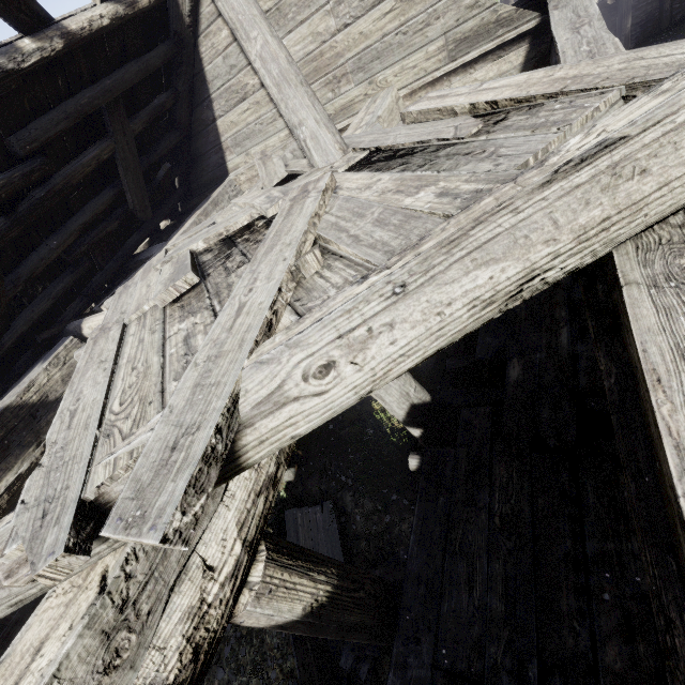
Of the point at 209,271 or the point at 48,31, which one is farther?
the point at 48,31

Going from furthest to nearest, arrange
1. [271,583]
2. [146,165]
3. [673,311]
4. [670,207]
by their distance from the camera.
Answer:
[146,165]
[271,583]
[670,207]
[673,311]

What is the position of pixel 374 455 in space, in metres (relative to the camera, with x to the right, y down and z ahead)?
(0.61, 2.19, 6.63)

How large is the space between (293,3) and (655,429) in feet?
22.5

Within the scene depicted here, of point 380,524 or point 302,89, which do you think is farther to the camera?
point 380,524

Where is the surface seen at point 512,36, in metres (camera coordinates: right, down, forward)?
(2.28, -4.11, 4.61)

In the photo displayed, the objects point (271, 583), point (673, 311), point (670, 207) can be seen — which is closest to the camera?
point (673, 311)

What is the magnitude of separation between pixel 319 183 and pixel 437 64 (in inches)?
164

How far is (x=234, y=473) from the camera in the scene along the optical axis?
58.2 inches

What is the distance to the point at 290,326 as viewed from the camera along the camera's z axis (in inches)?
57.7

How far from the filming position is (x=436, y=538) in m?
3.75

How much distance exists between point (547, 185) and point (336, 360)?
959mm

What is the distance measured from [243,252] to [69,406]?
65.0 inches

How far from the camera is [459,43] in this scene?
4.82 meters

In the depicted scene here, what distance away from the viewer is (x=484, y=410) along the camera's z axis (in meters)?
4.44

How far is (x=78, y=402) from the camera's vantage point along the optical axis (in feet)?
6.98

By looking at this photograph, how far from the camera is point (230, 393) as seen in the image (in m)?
1.33

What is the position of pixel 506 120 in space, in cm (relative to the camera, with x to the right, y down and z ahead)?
(105, -141, 218)

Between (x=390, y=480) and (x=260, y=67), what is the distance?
6807 millimetres

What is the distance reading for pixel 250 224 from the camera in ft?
11.6

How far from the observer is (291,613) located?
2395mm

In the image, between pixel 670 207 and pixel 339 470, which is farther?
pixel 339 470

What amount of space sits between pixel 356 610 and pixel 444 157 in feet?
12.0
